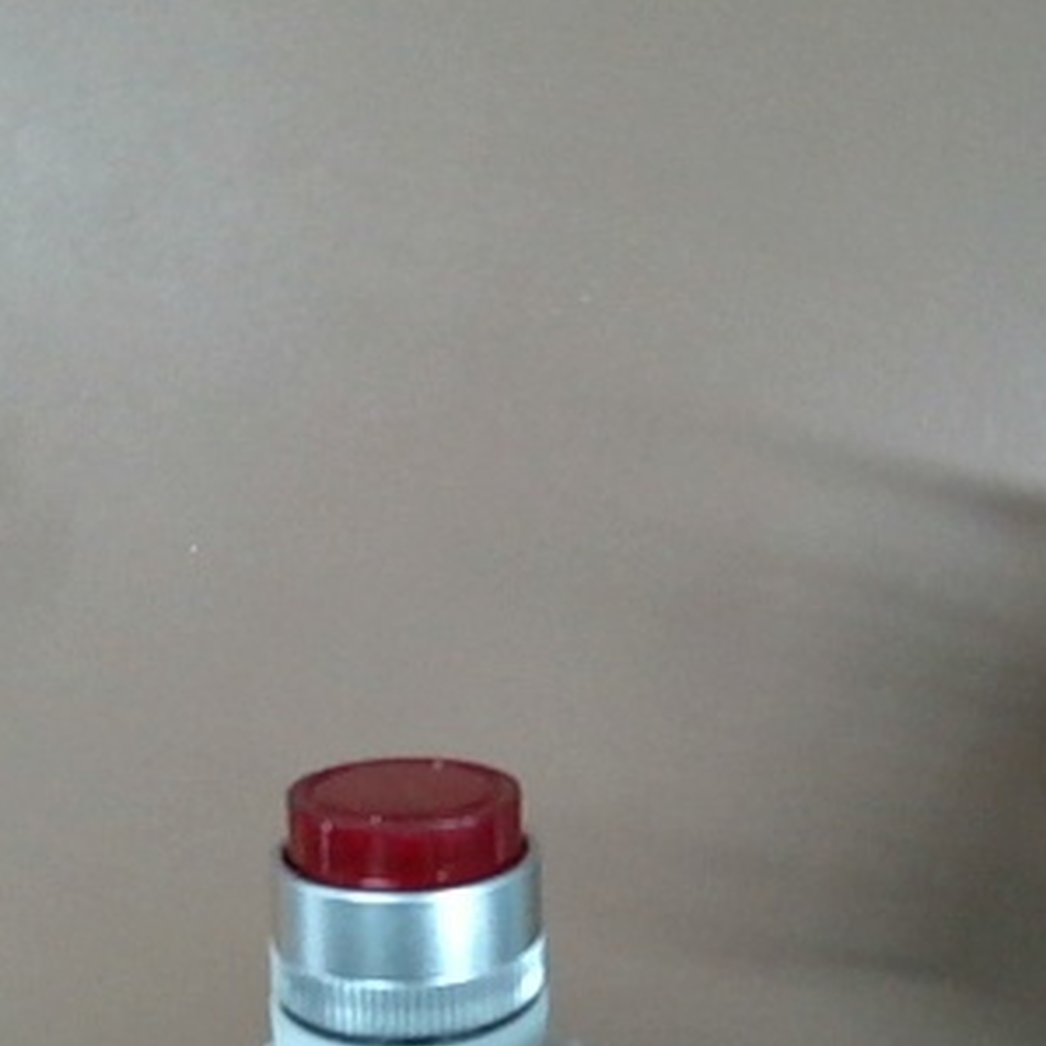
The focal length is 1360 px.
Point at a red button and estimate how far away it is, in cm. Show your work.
Location: (404, 827)
Edge pixels: (292, 825), (519, 825)
Size in the image = 519 - 292 = 227 px
Physical size ≈ 2.2 cm
Distance = focal length · physical size / size in the image = 1360 · 2.2 / 227 = 13.2 cm
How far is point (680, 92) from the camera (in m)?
0.41
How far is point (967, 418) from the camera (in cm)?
43.7
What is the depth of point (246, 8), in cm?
40.6
